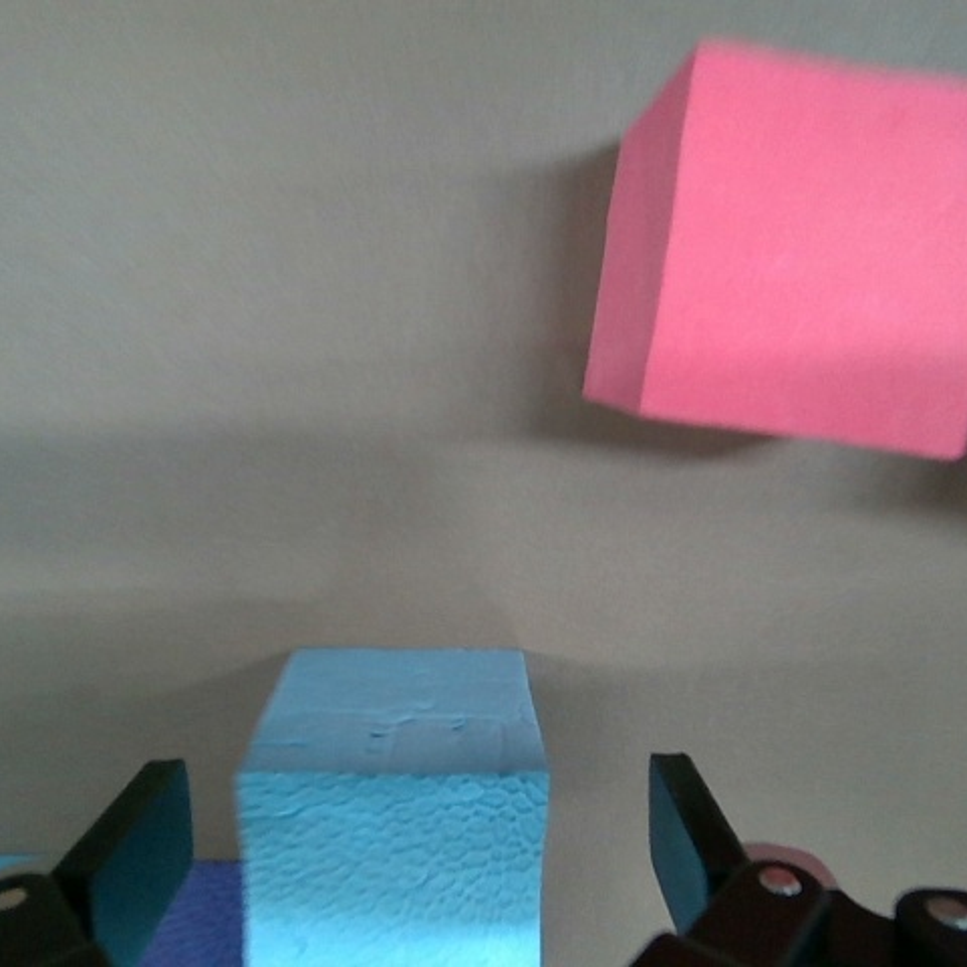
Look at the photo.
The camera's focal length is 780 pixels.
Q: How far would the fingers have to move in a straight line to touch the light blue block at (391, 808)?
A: 20 millimetres
